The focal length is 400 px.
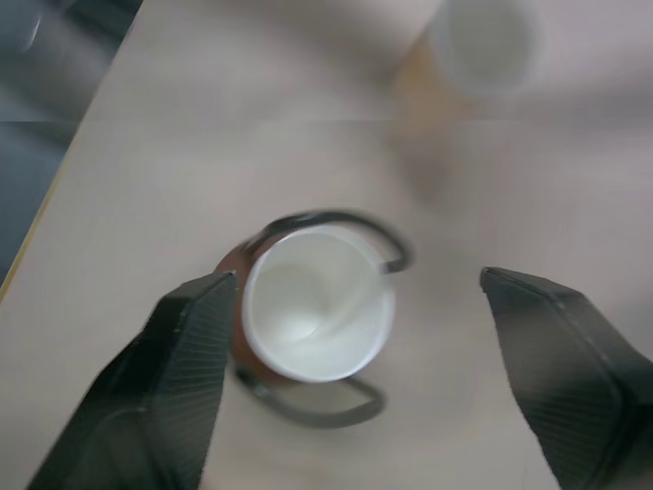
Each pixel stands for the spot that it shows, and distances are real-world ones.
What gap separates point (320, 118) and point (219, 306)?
23.2 cm

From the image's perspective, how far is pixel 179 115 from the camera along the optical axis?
10.51 inches

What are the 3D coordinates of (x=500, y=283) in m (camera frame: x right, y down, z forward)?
(0.042, 0.008, 0.093)

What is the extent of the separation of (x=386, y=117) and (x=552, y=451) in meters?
0.272

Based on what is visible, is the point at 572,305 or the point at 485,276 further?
the point at 485,276

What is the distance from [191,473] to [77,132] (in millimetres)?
247

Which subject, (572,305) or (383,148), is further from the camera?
(383,148)

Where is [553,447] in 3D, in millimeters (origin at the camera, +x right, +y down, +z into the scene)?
(42, 36, 73)

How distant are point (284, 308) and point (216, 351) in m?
0.183

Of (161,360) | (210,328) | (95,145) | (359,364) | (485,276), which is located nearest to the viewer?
(161,360)

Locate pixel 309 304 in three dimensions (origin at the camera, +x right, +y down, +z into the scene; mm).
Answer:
(-8, 38, 271)

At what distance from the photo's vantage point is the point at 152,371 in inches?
2.42

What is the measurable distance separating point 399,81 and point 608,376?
28.9 centimetres

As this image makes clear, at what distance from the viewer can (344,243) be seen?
20.5 centimetres

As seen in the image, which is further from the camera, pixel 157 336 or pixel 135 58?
pixel 135 58

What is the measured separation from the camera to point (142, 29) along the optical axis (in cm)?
26.2

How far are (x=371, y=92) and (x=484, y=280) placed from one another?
23.9 centimetres

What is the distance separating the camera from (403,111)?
31.2 centimetres

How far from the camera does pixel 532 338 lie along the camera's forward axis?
0.257ft

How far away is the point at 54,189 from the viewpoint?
245 millimetres

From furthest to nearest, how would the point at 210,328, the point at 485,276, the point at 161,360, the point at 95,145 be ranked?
the point at 95,145 → the point at 485,276 → the point at 210,328 → the point at 161,360

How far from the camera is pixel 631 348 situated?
6.4 centimetres

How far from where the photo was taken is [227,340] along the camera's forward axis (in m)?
0.095
